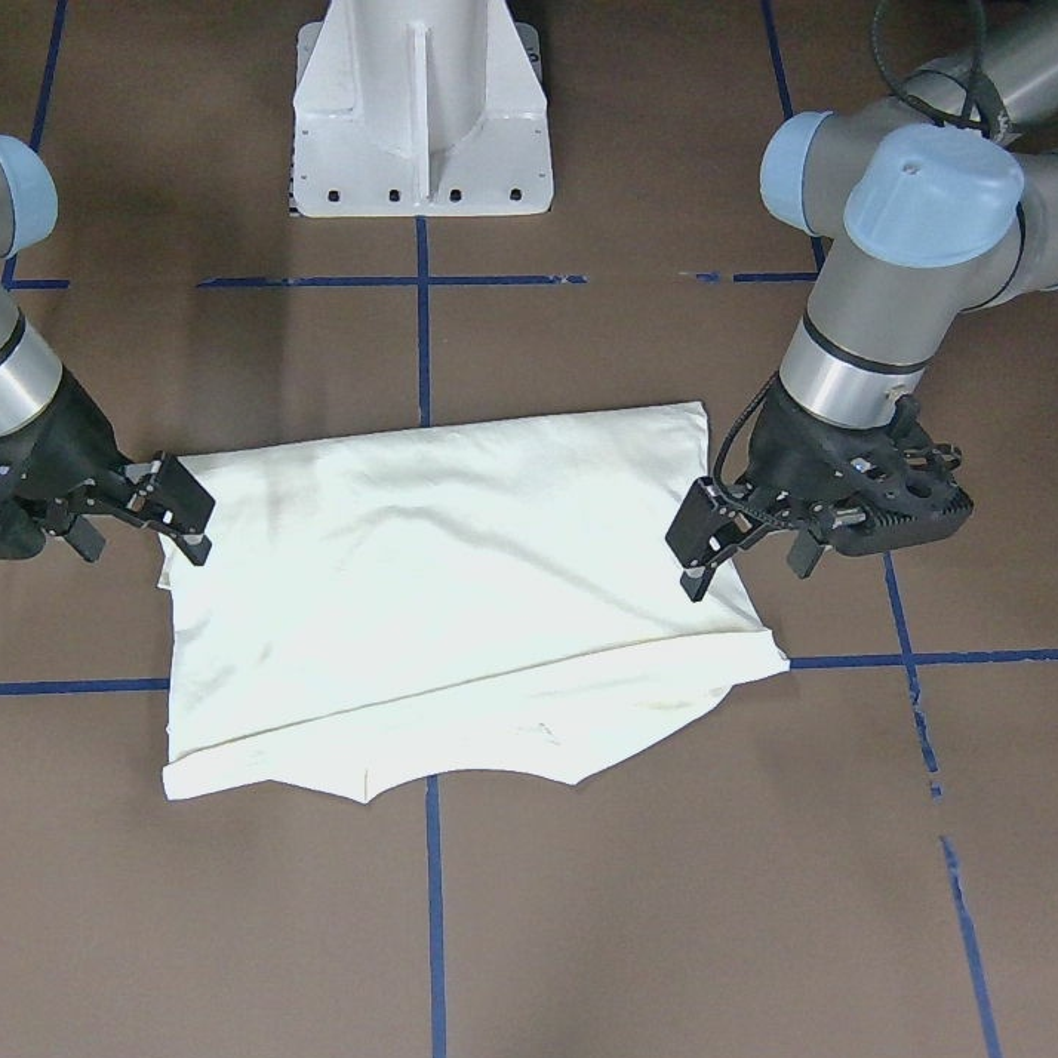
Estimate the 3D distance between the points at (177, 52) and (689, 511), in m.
0.833
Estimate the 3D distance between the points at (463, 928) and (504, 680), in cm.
18.8
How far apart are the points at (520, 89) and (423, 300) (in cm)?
25.6
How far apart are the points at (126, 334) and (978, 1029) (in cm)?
91.3
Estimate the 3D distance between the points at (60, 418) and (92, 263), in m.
0.437
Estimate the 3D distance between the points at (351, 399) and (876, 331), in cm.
51.8
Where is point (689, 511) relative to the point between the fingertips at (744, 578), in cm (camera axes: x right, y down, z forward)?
-5.4, -4.6, -7.9
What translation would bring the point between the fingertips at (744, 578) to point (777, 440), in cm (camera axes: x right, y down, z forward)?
-0.9, -8.8, -12.0
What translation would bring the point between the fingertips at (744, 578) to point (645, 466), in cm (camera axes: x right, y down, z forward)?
-5.0, -9.2, 15.0
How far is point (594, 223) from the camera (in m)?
1.033
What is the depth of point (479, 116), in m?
1.044
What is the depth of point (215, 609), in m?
0.822
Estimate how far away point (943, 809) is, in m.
0.807
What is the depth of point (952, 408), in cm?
96.4
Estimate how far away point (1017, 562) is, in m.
0.902
